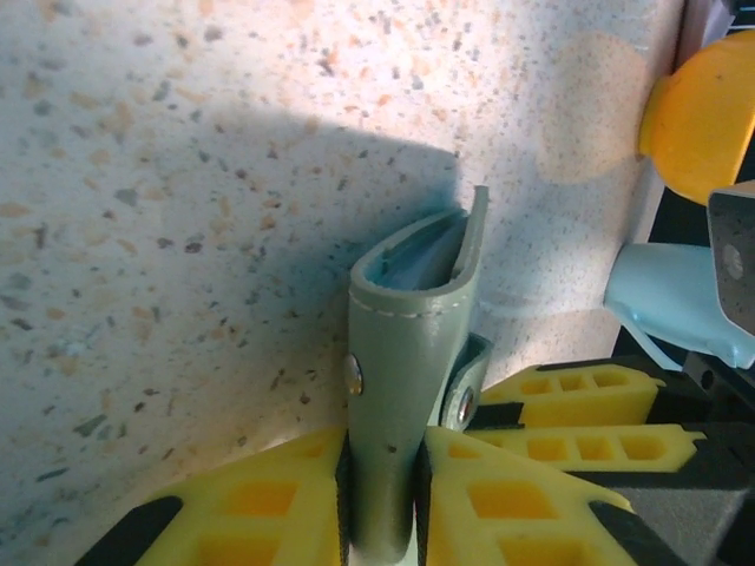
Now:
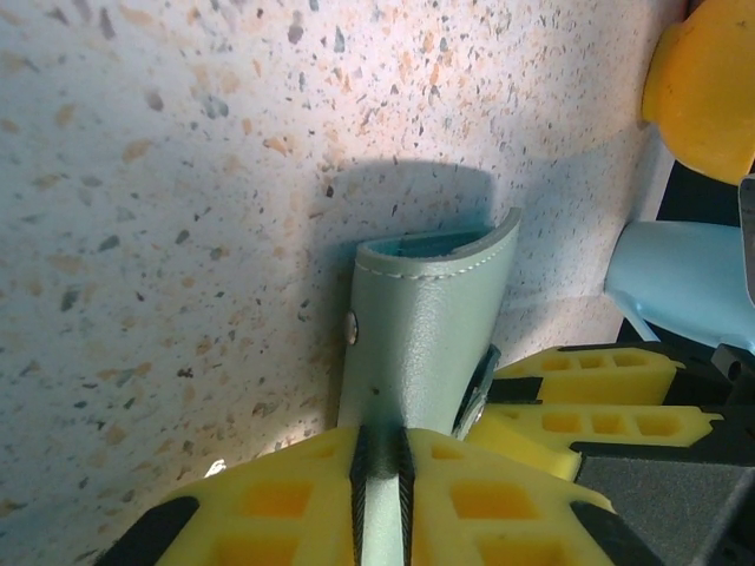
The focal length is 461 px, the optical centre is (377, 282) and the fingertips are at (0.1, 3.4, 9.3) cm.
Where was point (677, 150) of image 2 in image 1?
[668, 178]
